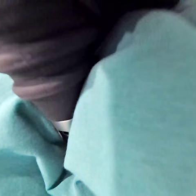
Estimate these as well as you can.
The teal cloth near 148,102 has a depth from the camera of 5 cm.
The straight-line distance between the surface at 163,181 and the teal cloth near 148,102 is 3 cm.
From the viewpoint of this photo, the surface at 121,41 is 6 cm away.
